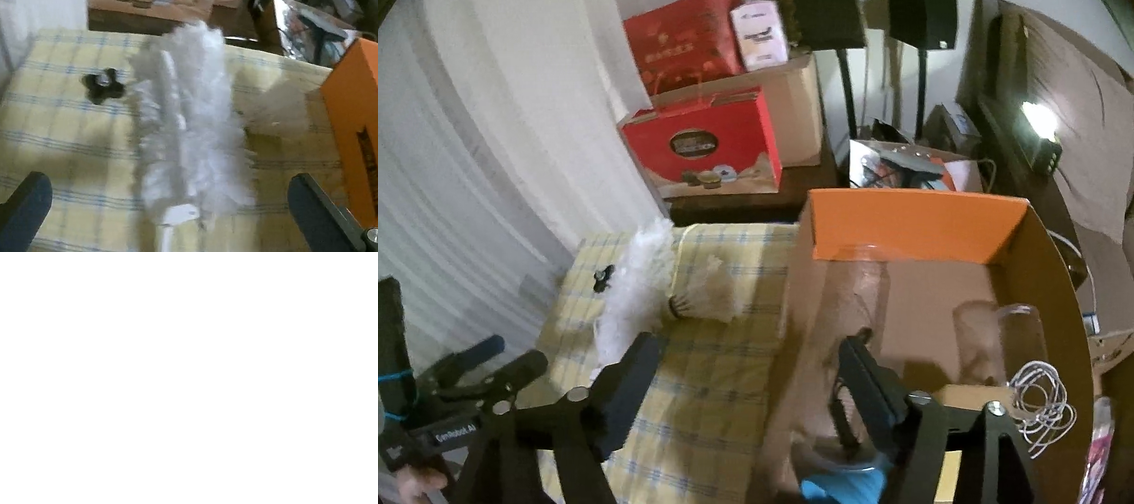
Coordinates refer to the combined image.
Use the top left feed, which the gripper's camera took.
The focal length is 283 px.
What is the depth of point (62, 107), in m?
0.269
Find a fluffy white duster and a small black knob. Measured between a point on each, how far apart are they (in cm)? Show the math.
Fluffy white duster: pixel (194, 120), depth ≈ 21.7 cm
Small black knob: pixel (103, 86), depth ≈ 27.7 cm
Gap in the image plane ≈ 9.0 cm
Depth gap = 27.7 - 21.7 = 6.0 cm
Total distance = sqrt(gap in the image plane^2 + depth gap^2) = sqrt(9.0^2 + 6.0^2) = 10.8 cm
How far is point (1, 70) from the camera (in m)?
0.387
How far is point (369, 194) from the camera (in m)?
0.215
